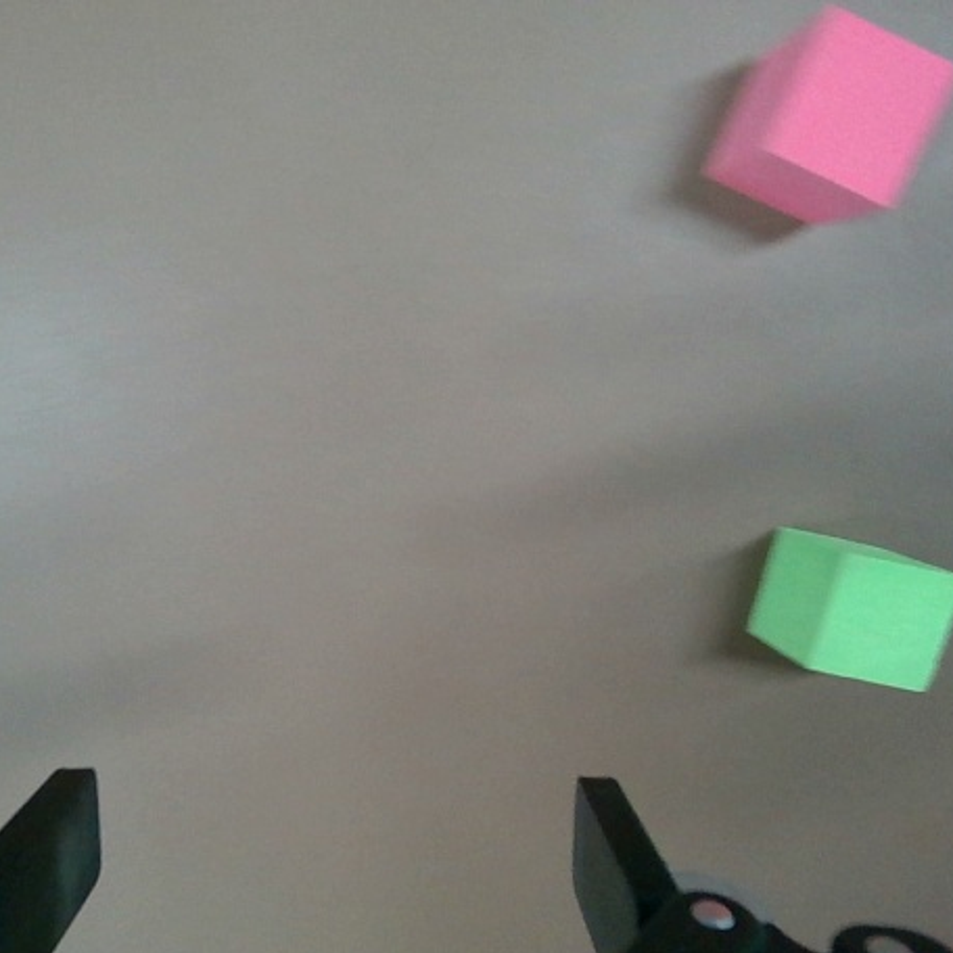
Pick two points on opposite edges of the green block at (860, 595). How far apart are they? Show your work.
Actual span ≈ 6.2 cm
Edges: (837, 675), (874, 548)
Apparent span = √((874 - 837)² + (675 - 548)²) = 132 px
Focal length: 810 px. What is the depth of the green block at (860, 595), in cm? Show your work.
Depth = focal length · actual span / apparent span = 810 · 6.2 / 132 = 38.0 cm
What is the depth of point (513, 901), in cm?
46.7
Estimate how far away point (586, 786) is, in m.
0.14
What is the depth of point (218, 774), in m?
0.45
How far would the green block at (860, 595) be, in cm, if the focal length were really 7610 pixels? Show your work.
Depth = focal length · actual span / apparent span = 7610 · 6.2 / 132 = 357.4 cm
